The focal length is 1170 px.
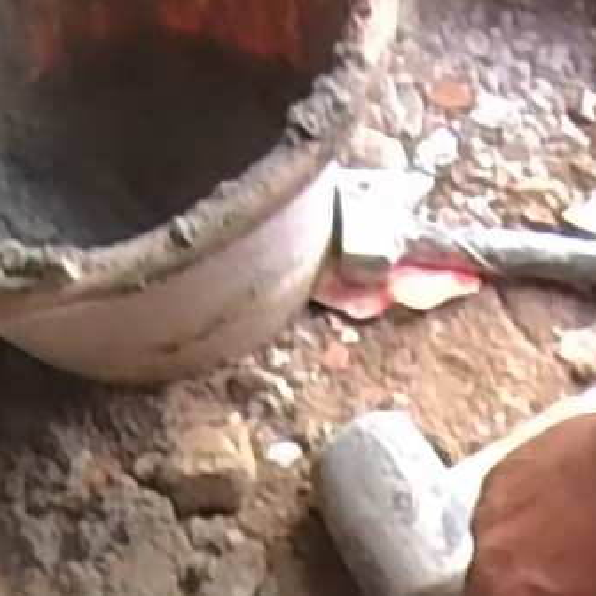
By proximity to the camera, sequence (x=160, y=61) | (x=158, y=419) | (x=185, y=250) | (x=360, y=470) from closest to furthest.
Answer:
(x=185, y=250)
(x=360, y=470)
(x=158, y=419)
(x=160, y=61)

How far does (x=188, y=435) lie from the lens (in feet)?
1.920

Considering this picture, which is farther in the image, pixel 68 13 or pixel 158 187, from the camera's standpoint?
pixel 158 187

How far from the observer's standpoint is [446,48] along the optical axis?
759 millimetres

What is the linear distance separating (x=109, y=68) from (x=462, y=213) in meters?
0.215

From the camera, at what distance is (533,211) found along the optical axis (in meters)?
0.665

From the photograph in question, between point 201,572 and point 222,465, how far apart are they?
51 mm

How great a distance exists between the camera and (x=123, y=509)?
1.800ft

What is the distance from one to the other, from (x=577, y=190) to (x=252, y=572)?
28.9 centimetres

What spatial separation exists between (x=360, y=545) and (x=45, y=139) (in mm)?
311

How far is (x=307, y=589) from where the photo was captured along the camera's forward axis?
54.1 cm

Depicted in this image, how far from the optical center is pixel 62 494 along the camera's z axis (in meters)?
0.567

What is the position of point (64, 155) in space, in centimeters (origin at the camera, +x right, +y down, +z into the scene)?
(-13.6, -8.3, 68.0)

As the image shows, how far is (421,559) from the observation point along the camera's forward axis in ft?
1.609

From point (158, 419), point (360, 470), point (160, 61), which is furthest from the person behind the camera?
point (160, 61)

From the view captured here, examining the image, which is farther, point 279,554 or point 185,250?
point 279,554

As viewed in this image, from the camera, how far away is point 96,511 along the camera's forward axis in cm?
55.0

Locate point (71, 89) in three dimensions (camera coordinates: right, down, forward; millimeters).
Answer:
(-128, -118, 666)

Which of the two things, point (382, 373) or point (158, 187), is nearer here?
point (382, 373)

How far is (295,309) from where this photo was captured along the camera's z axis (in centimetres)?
60.5

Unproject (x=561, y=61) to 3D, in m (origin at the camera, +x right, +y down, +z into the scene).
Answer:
(0.169, -0.151, 0.764)

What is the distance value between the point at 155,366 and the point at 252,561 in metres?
0.106

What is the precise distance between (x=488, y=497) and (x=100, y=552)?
0.208 meters
